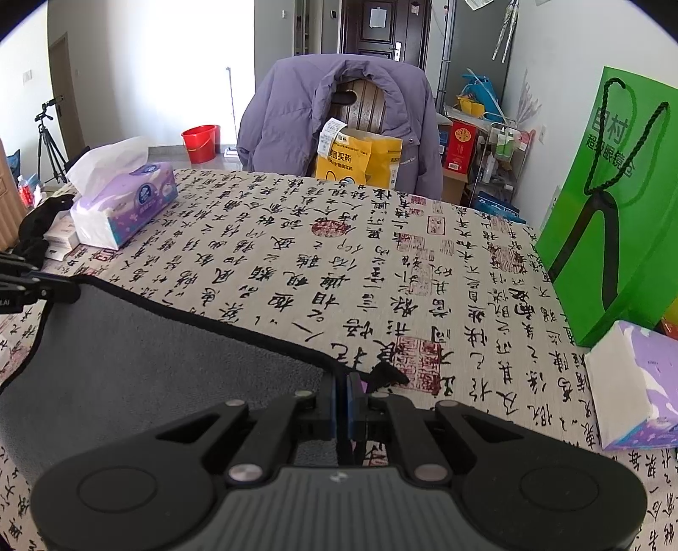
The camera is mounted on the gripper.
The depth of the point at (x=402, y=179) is 70 cm.
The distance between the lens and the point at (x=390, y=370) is 22 cm.
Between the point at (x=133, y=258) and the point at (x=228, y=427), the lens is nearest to the point at (x=228, y=427).
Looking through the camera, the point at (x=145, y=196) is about 34 cm away.
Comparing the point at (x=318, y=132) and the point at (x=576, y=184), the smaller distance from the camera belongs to the point at (x=576, y=184).
